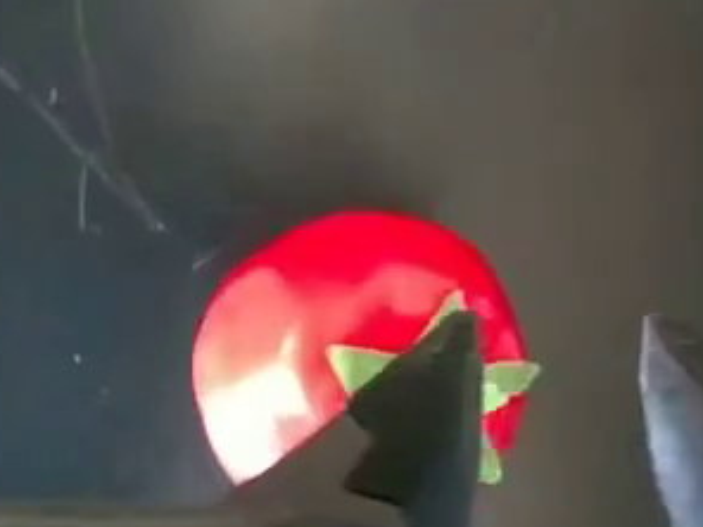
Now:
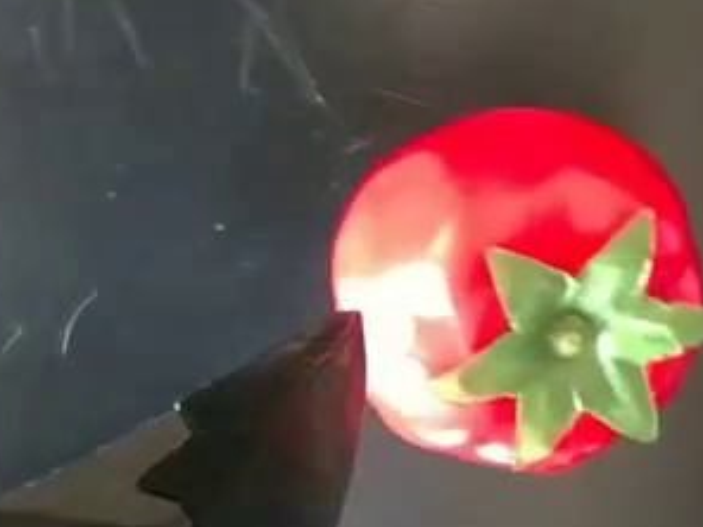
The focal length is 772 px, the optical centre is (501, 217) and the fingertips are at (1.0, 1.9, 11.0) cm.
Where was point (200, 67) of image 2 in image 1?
[37, 214]
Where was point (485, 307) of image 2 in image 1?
[333, 398]
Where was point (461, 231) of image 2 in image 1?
[304, 335]
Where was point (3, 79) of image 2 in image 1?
out of view
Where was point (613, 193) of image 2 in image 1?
[429, 277]
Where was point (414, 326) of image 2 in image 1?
[276, 424]
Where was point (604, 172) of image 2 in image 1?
[419, 260]
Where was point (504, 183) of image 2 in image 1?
[335, 286]
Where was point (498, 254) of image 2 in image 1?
[338, 350]
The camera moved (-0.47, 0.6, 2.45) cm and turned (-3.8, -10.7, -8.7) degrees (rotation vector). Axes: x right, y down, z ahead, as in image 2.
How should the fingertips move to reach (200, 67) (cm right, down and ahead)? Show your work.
In image 1: (37, 214)
Lens distortion: small
With the camera's turn undone = (37, 214) rotated by (3.8, 10.7, 8.7) degrees = (222, 111)
Shift in y = 111 - 67 = 44 px
Pixels from centre = 111 - 217 = -106 px
Depth = (focal length * move down - pixels from centre * move ahead) / shift = (772 * 0.6 - (-106) * 2.45) / 44 = (463.2 - (-259.7)) / 44 = 722.9 / 44 = 16.4 cm
Right of the camera = (x - centre x) * depth / focal length = (200 - 501) * 16.4 / 772 = -6.4 cm
Down from the camera = (y - centre y) * depth / focal length = (67 - 217) * 16.4 / 772 = -3.2 cm
Offset = (right, down, depth) - fingertips = (-6.4, -3.2, 16.4) - (1.0, 1.9, 11.0) = (-7.4, -5.1, 5.4) cm
Between the fingers? no
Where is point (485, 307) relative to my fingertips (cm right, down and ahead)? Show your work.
In image 1: (333, 398)
Lens distortion: small
With the camera's turn undone = (333, 398) rotated by (3.8, 10.7, 8.7) degrees = (460, 325)
Shift in x = 460 - 485 = -25 px
Pixels from centre = 460 - 501 = -41 px
Depth = (focal length * move right - pixels from centre * move ahead) / shift = (772 * (-0.47) - (-41) * 2.45) / (-25) = (-362.84 - (-100.45)) / (-25) = -262.39 / (-25) = 10.5 cm
Right of the camera = (x - centre x) * depth / focal length = (485 - 501) * 10.5 / 772 = -0.2 cm
Down from the camera = (y - centre y) * depth / focal length = (307 - 217) * 10.5 / 772 = 1.2 cm
Offset = (right, down, depth) - fingertips = (-0.2, 1.2, 10.5) - (1.0, 1.9, 11.0) = (-1.2, -0.7, -0.5) cm
Between the fingers? yes
